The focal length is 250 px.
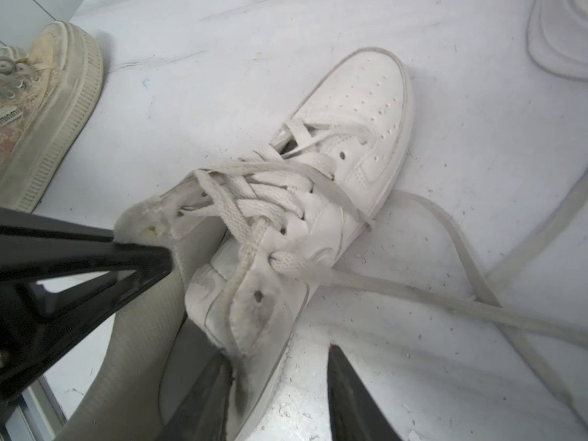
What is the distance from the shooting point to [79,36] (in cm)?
29.1

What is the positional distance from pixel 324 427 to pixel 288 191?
14.9 centimetres

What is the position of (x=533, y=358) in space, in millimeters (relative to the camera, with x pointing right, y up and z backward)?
(133, -72, -148)

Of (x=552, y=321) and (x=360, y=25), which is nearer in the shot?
(x=552, y=321)

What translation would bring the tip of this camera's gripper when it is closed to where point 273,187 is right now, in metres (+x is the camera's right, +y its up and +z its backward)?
(-0.004, 0.066, -0.027)

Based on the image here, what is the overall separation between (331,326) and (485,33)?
252mm

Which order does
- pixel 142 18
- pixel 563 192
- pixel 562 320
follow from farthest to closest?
pixel 142 18, pixel 563 192, pixel 562 320

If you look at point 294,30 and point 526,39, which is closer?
point 526,39

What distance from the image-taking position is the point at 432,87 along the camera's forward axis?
210 mm

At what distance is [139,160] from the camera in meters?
0.266

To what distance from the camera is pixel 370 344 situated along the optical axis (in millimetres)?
172

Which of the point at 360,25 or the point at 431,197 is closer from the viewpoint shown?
the point at 431,197

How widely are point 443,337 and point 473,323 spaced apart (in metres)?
0.020

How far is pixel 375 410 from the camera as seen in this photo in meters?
0.066

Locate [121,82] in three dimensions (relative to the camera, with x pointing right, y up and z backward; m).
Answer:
(-0.230, 0.171, -0.310)

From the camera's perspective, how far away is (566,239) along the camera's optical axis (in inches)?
6.50

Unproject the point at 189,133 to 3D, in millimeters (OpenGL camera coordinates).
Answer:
(-113, 87, -259)

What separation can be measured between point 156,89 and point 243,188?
0.262 m

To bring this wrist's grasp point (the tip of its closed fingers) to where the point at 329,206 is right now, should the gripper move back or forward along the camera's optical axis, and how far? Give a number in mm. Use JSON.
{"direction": "forward", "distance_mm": 39}

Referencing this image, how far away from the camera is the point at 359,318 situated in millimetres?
178

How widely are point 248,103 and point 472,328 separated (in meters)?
0.252

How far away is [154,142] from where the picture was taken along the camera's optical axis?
267mm

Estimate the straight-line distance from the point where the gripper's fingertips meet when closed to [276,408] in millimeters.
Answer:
107

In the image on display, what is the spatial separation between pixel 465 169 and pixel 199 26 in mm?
331

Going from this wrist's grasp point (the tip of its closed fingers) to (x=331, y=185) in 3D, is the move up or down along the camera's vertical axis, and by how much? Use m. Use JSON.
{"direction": "up", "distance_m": 0.068}

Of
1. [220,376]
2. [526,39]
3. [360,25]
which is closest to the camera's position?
[220,376]

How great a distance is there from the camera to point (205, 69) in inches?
10.99
